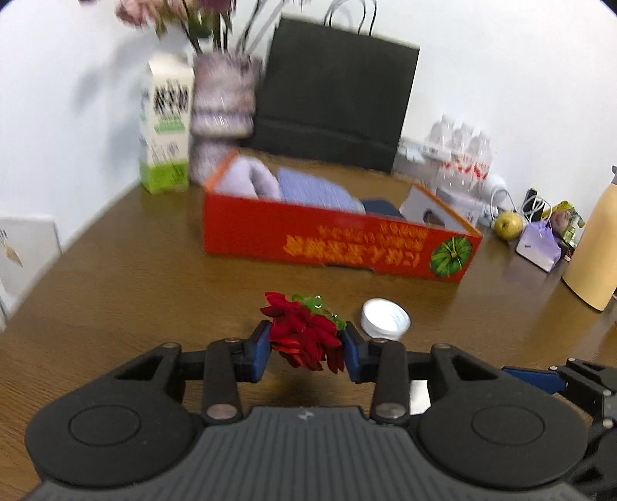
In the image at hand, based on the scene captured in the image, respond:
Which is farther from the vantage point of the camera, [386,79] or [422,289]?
[386,79]

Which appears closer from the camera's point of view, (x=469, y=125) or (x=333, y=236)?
(x=333, y=236)

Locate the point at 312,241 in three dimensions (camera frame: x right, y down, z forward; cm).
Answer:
(0.6, -1.6, 29.4)

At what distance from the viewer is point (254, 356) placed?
0.101 m

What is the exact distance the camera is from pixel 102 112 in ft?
1.510

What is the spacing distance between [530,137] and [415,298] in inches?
28.21

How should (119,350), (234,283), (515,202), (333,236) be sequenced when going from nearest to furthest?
(119,350), (234,283), (333,236), (515,202)

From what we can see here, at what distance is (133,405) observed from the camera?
2.13 inches

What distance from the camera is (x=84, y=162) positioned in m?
0.507

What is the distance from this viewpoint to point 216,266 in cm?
28.1

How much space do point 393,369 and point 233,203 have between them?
0.735ft

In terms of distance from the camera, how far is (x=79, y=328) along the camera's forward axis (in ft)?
0.562

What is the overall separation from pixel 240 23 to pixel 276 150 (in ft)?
0.977

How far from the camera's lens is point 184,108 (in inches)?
15.10

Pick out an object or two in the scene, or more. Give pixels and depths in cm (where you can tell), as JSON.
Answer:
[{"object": "tan flask", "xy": [596, 247]}, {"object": "box", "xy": [339, 239], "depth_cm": 29.5}, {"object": "cap", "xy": [385, 319], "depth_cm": 23.1}]

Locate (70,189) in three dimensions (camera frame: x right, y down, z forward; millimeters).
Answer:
(-600, -172, 530)

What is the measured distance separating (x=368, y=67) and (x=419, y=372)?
1.579ft

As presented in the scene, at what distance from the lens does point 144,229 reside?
31.8 centimetres
